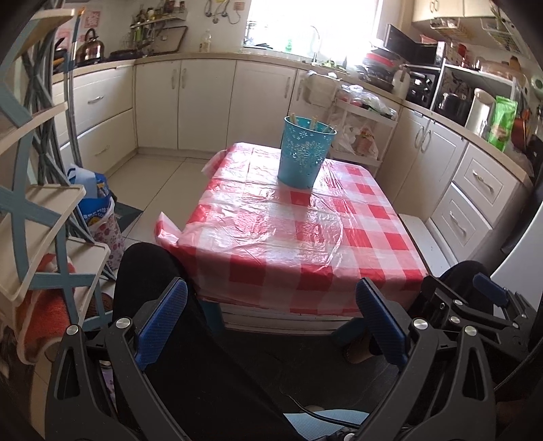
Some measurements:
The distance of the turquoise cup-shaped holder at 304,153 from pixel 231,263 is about 301 millimeters.
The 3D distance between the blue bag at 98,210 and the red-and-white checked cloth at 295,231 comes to 631 millimeters.
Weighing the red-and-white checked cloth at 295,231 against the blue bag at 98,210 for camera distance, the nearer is the red-and-white checked cloth.
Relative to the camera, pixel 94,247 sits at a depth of 362 millimeters.
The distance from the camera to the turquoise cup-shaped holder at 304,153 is 461 millimeters.
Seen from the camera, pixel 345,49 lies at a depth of 1225 millimeters.
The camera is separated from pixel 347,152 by 1119 millimeters.
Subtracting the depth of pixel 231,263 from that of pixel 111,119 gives 614 millimeters.
